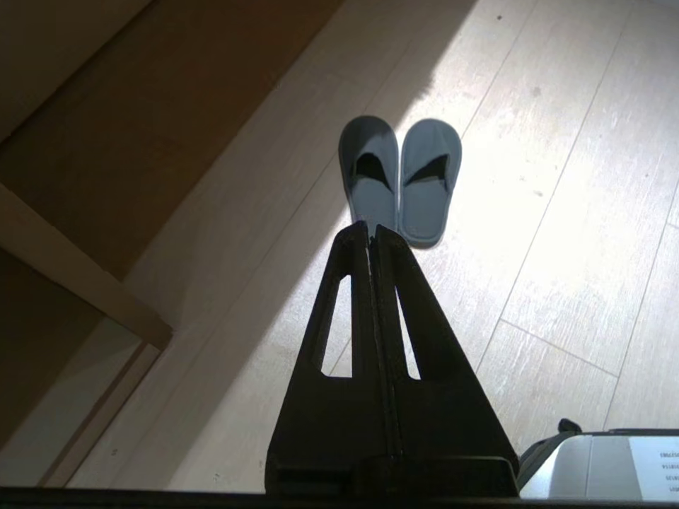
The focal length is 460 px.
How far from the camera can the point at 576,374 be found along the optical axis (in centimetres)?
71.9

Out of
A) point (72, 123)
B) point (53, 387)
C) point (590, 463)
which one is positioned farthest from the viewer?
point (72, 123)

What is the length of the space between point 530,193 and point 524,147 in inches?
4.14

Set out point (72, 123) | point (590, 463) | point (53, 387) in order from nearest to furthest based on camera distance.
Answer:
1. point (590, 463)
2. point (53, 387)
3. point (72, 123)

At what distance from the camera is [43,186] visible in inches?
33.38

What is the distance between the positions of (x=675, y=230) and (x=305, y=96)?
73.6 centimetres

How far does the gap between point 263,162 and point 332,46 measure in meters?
0.332

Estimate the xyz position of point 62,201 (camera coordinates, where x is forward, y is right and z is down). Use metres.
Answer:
(0.836, -0.515, -0.099)

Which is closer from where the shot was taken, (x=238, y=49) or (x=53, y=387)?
(x=53, y=387)

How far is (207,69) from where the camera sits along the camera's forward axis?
971mm

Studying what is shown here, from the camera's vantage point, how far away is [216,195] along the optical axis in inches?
33.30

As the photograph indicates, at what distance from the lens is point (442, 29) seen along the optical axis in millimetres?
1026

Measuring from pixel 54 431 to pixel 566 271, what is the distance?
0.831 meters

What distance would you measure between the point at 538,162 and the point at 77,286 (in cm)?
80.2

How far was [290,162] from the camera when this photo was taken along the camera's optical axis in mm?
878

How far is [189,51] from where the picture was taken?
99.1cm

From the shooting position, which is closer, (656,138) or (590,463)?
(590,463)

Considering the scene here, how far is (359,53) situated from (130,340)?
0.739 m

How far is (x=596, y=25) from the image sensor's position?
103.6cm

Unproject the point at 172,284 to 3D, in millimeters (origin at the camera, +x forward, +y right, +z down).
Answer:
(772, -283, 51)

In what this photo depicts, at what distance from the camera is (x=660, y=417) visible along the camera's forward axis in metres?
0.692

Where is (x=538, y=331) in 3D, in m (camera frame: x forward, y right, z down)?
(0.748, 0.323, 0.125)

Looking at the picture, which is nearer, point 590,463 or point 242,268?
point 590,463
